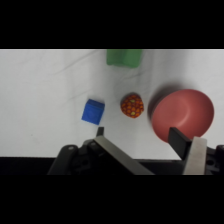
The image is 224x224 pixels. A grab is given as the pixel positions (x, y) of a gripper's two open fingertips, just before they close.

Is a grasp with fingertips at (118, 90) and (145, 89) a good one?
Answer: No

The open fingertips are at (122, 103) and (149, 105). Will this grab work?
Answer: No

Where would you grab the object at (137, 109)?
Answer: [[118, 112], [145, 99]]

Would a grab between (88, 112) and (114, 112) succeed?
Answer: No

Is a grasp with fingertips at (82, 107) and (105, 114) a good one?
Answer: Yes

